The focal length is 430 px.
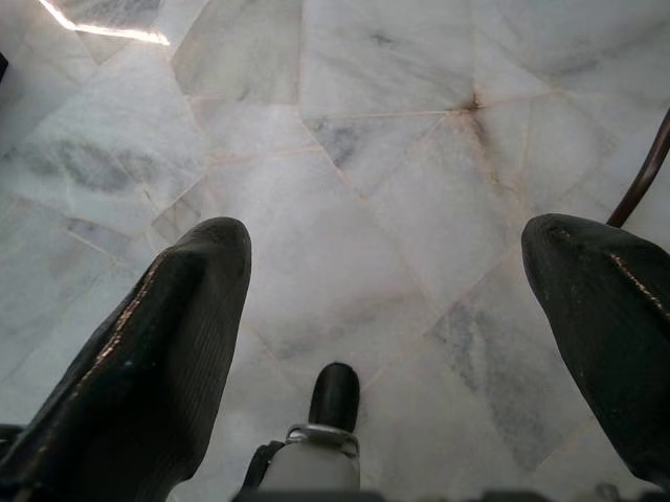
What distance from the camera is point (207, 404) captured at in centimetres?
7.1

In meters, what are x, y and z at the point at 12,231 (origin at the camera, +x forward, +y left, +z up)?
(0.775, 0.596, 0.032)

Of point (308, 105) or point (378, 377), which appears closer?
point (378, 377)

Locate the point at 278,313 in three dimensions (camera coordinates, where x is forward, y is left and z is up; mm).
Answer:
(696, 93, -106)

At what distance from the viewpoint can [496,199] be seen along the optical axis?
0.71 metres

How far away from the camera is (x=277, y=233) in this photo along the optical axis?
726mm

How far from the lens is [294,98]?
0.78m

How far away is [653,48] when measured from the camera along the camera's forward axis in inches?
31.98

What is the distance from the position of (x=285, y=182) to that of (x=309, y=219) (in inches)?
3.19

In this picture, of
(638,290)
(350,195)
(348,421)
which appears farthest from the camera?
(350,195)

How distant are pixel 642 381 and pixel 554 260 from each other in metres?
0.03

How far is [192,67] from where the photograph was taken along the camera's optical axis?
81.7 cm

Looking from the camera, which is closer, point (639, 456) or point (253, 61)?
point (639, 456)

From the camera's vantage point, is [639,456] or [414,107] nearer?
[639,456]

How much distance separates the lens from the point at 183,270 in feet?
0.22

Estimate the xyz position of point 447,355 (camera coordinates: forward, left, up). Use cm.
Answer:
(66.6, -17.5, -16.7)

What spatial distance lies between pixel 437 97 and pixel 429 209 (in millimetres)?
214

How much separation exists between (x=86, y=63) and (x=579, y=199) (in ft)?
3.18

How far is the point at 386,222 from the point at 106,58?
2.162 ft

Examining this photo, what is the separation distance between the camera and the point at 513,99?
75.8 centimetres

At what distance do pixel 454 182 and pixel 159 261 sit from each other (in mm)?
701

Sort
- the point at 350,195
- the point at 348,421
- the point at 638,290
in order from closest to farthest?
1. the point at 638,290
2. the point at 348,421
3. the point at 350,195

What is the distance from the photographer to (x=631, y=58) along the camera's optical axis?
803 mm
